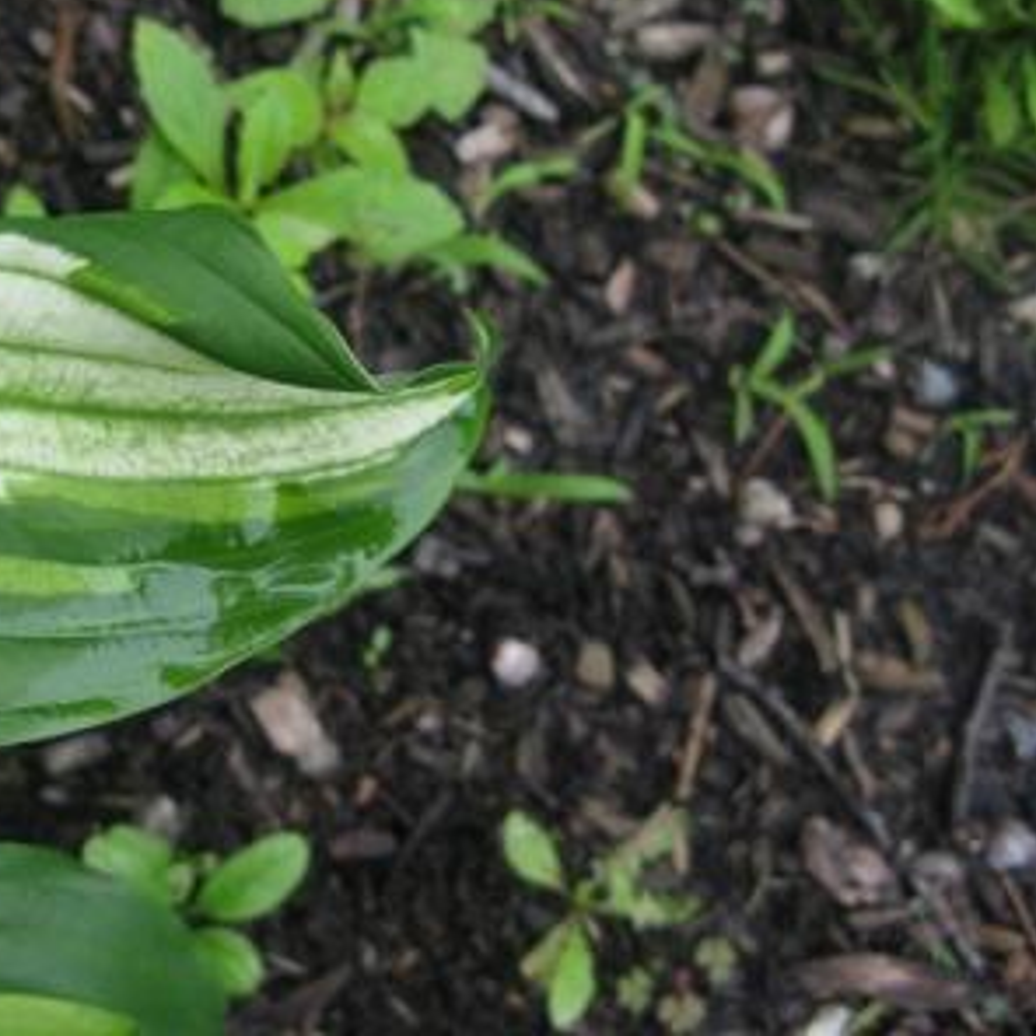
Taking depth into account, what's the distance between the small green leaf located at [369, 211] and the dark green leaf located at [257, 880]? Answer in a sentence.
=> Between the small green leaf located at [369, 211] and the dark green leaf located at [257, 880], the distance is 0.117 m.
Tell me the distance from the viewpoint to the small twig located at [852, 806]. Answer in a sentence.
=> In camera coordinates, the small twig located at [852, 806] has a depth of 0.510 m.
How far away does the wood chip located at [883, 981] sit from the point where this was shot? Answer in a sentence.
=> The wood chip located at [883, 981] has a depth from the camera of 0.502 m.
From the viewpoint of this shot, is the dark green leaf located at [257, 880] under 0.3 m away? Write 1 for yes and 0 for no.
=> 0
